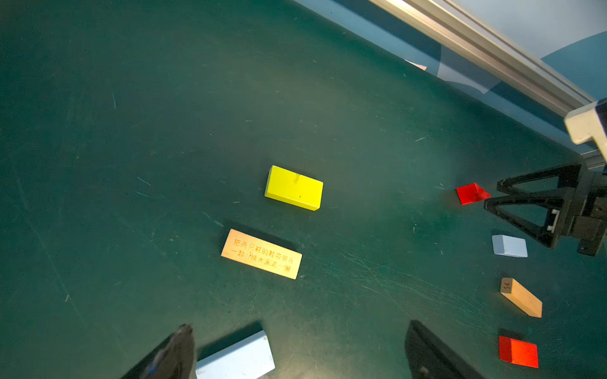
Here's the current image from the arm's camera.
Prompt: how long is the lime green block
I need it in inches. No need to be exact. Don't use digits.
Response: Two inches

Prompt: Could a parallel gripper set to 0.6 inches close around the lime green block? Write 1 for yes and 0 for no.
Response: 0

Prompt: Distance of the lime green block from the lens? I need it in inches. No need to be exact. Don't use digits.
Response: Nine inches

